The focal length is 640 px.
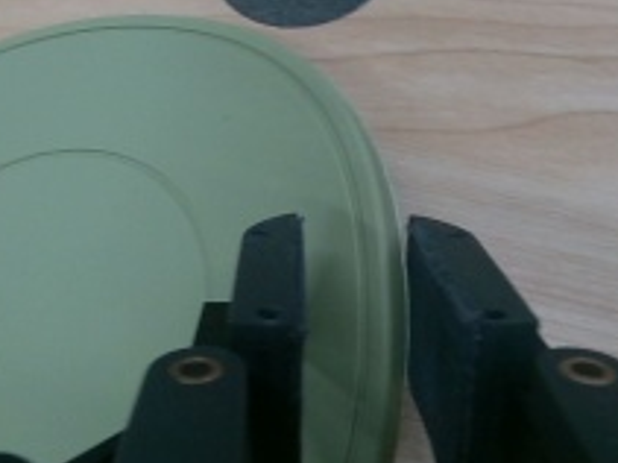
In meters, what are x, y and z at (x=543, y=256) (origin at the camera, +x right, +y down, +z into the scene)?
(0.050, 0.005, 0.136)

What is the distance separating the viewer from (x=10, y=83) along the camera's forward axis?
15.7 centimetres

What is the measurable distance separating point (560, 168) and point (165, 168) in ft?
0.284

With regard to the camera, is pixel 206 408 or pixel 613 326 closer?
pixel 206 408

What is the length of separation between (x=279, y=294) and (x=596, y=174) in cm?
9.4

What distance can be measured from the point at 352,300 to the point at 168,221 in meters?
0.041

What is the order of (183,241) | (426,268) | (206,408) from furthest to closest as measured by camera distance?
(183,241) → (426,268) → (206,408)

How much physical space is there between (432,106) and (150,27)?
0.235 feet

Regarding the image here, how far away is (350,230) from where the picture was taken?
0.112 meters

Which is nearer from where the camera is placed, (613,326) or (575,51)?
(613,326)

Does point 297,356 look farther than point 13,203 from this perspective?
No

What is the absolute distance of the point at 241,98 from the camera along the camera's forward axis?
0.137 meters

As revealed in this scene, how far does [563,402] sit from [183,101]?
4.07 inches

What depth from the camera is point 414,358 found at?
9.6 centimetres

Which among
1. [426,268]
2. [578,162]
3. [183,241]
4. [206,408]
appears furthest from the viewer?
[578,162]

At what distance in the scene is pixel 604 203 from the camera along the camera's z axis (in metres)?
0.139

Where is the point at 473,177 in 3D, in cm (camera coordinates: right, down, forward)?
(3.7, -1.2, 14.4)

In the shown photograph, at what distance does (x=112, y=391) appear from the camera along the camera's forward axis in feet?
0.345

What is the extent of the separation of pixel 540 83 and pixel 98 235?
0.347 ft

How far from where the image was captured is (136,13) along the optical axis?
0.170 meters

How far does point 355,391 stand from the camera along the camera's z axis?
9.7 centimetres

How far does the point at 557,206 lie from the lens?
0.139 metres

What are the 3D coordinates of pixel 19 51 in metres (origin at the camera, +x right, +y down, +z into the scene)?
(-0.075, -0.046, 0.162)
